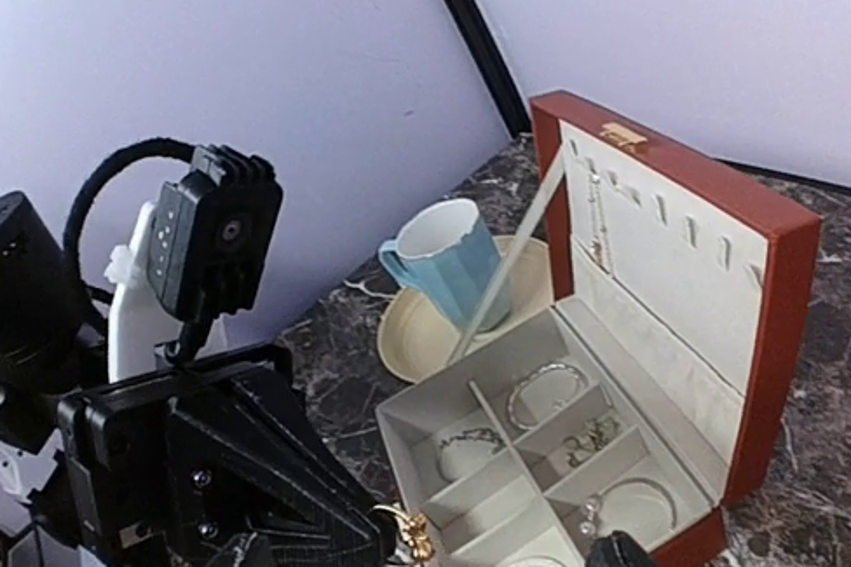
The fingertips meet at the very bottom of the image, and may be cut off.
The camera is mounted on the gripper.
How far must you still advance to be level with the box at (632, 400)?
The box at (632, 400): 23.1 cm.
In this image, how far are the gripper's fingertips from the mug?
41.1 cm.
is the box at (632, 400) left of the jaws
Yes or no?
no
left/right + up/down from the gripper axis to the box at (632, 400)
Go 13.2 cm to the right and 15.3 cm down.
